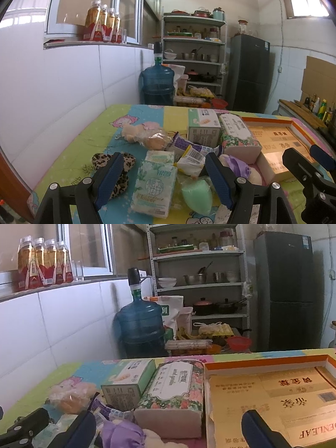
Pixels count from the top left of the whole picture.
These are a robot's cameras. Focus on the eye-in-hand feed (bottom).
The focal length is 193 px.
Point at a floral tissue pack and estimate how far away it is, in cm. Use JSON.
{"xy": [175, 395], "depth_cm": 24.2}
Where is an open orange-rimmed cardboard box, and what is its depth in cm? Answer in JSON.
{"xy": [290, 405], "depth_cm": 25.3}
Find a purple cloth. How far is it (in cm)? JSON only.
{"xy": [123, 438], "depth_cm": 17.6}
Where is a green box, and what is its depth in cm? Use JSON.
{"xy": [128, 383], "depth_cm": 27.2}
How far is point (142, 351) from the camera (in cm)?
111.1
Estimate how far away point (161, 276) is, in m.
2.15
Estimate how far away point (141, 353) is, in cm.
111.7
